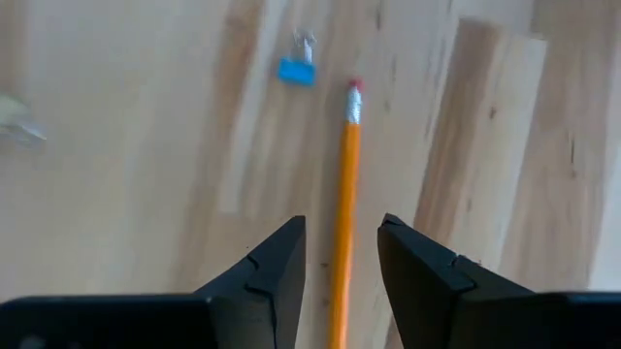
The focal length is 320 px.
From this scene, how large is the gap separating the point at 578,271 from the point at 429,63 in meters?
0.113

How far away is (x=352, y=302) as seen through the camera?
5.20 inches

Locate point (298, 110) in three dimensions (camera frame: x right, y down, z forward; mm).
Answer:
(-8, -28, 132)

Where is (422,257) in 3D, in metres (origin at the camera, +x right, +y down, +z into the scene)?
(0.025, 0.019, 0.074)

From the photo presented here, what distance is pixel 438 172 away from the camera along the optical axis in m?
0.135

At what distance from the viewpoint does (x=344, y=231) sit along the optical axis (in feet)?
0.428

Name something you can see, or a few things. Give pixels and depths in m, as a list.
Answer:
- pencil [342, 213]: 0.131 m
- small blue clip [295, 71]: 0.131 m

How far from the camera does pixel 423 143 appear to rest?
0.441 feet

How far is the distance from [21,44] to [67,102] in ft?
0.096

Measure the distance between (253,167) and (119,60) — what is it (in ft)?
0.231

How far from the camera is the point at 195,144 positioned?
13.0 centimetres

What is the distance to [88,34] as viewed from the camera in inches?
5.05

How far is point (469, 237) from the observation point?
0.443ft

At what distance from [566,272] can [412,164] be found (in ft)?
0.274

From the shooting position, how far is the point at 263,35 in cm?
13.2
